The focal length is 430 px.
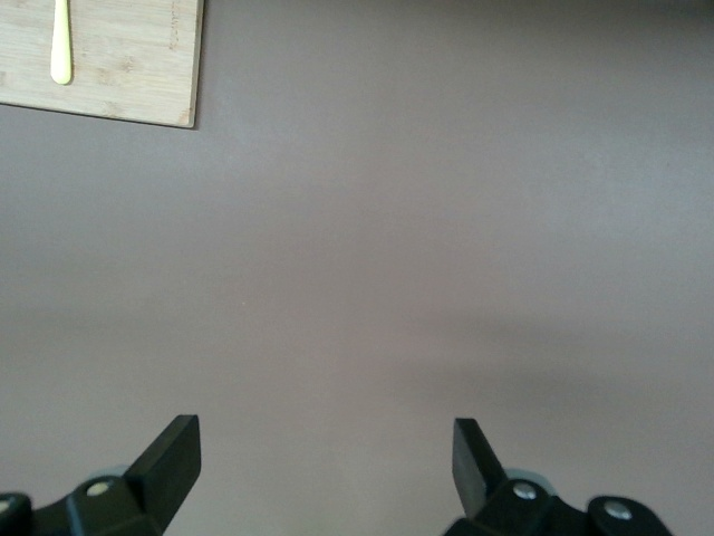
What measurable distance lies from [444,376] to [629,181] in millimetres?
357

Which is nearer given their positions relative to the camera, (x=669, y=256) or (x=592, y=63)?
(x=592, y=63)

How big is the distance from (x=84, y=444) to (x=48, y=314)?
0.199 m

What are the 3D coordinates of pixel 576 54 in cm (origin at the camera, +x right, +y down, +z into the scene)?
(27.1, -27.0, 53.6)

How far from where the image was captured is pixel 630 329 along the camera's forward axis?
58.9 cm

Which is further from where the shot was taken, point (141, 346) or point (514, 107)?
point (141, 346)

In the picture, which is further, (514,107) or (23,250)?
(23,250)

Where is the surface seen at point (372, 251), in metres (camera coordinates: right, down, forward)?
(0.016, -0.024, 0.579)

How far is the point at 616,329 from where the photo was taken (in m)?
0.589

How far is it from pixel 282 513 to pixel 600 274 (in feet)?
1.871

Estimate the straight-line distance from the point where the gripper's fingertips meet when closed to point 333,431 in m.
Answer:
0.487

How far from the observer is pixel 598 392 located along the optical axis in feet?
1.980

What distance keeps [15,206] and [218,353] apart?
1.103ft

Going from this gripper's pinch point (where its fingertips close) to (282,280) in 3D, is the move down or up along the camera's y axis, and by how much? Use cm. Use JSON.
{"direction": "up", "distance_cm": 4.5}

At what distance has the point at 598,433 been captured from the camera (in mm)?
612

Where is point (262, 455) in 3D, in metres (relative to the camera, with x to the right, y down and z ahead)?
(-0.142, 0.270, 0.626)

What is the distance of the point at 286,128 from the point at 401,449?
472 millimetres

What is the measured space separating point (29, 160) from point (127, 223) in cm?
15.1

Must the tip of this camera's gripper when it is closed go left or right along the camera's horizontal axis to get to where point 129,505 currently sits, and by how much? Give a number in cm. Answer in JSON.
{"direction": "left", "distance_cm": 4.3}

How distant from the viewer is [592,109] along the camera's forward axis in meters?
0.546

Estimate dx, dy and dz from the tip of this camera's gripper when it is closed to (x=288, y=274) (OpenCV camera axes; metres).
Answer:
(-0.086, -0.054, 0.421)

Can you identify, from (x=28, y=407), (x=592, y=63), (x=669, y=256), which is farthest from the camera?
(x=28, y=407)

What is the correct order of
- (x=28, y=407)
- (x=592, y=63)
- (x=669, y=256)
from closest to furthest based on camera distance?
(x=592, y=63)
(x=669, y=256)
(x=28, y=407)

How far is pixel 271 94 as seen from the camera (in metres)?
0.550

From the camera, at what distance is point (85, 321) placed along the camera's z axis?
1.967 ft

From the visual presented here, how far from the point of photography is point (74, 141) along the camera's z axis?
0.562 metres

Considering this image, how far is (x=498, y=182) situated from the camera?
0.562 m
